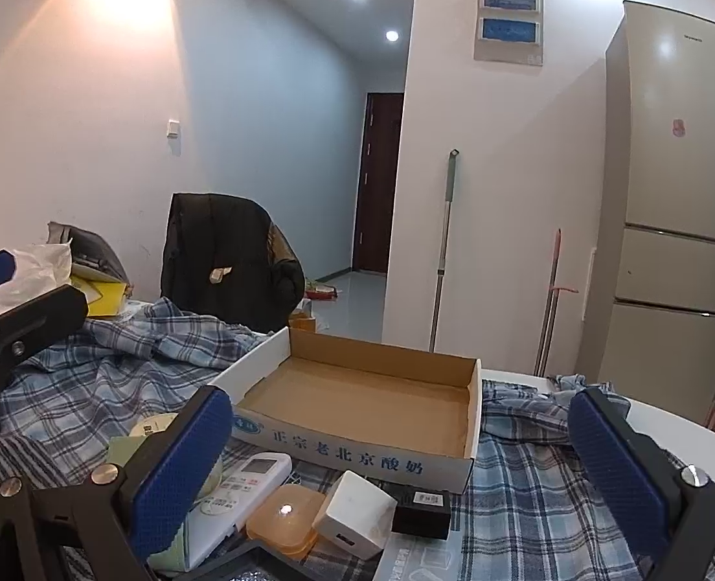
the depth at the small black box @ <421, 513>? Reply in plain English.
Along the camera's viewing axis, the small black box @ <421, 513> is 20.7 cm out.
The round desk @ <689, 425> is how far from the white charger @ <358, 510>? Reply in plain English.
A string stretched from the white charger @ <358, 510> to the round desk @ <689, 425> would measure 42.1 cm.
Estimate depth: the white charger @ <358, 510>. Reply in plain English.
From where the picture was taken, the white charger @ <358, 510> is about 22.5 cm away.
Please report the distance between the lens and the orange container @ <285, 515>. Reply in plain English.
The camera is separated from the orange container @ <285, 515> by 22.8 cm.
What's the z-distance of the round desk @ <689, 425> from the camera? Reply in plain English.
Relative to the camera, the round desk @ <689, 425> sits at a depth of 34.1 cm.
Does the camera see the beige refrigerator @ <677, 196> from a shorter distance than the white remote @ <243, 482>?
Nope
